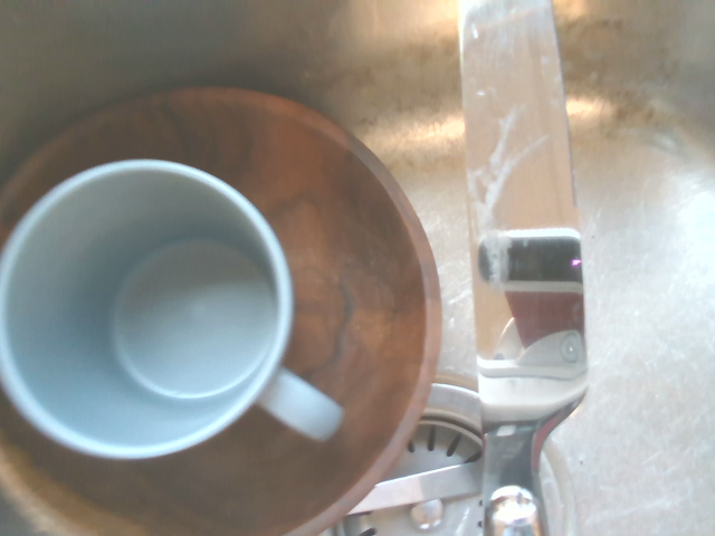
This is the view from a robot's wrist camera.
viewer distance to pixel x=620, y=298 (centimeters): 30.5
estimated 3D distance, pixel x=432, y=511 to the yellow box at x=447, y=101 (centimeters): Yellow box not found
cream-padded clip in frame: NO
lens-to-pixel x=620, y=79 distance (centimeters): 31.2
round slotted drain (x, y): x=448, y=479
